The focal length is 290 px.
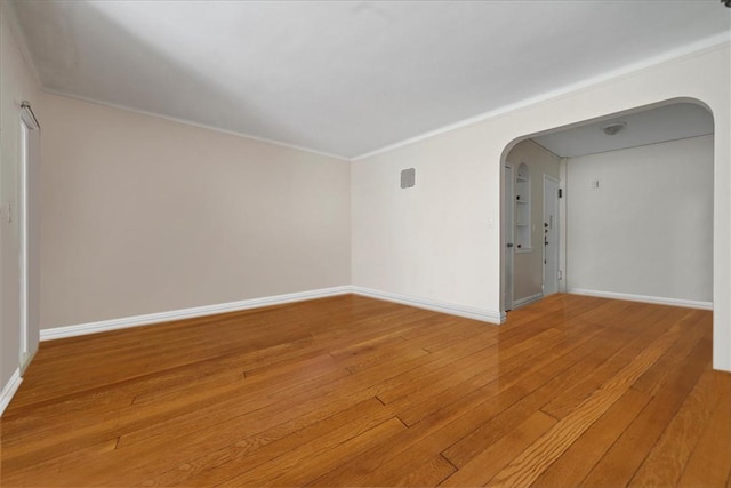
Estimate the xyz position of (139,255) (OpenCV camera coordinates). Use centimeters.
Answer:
(-267, 14, 342)

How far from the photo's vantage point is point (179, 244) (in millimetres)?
3688

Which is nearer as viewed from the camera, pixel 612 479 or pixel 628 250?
pixel 612 479

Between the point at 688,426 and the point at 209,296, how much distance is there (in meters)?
4.52

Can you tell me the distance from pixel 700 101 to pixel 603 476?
110 inches

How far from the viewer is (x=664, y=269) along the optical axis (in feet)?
14.6

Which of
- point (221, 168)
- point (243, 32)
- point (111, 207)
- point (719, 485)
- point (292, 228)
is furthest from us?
point (292, 228)

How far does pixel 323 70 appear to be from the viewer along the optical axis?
2.57 m

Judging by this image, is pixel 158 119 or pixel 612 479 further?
pixel 158 119

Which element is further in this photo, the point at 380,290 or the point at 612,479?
the point at 380,290

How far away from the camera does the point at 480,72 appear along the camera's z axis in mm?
2625

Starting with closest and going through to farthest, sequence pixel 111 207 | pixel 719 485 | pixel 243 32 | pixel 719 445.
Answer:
pixel 719 485 → pixel 719 445 → pixel 243 32 → pixel 111 207

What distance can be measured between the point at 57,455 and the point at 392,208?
13.9 feet

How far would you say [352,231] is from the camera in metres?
5.54

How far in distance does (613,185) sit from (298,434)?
601 cm

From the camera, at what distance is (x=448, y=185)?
158 inches

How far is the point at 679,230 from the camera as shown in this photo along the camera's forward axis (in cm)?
433

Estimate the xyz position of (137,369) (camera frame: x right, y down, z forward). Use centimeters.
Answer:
(-180, 99, 228)

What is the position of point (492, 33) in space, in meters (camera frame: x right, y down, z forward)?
(0.93, -1.54, 2.12)

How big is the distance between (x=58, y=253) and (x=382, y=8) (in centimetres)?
381

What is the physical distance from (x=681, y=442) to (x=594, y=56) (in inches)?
107

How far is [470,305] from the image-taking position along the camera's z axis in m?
3.74

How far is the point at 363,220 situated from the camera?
5.32 meters
